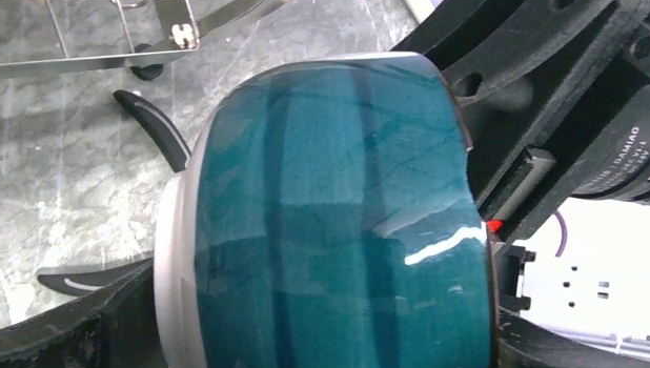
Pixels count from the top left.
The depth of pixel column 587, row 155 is 143mm.
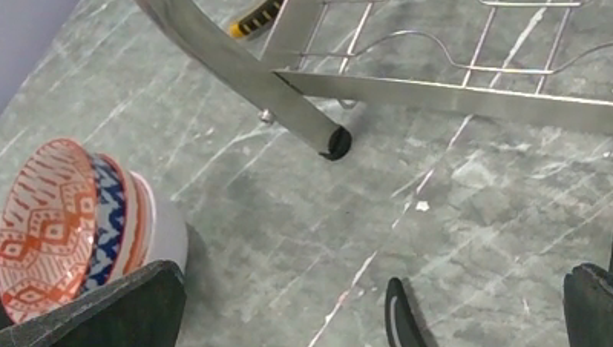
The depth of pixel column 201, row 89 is 549mm.
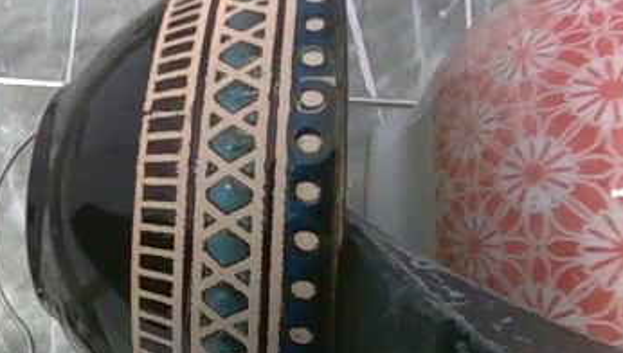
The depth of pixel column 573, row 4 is 153mm.
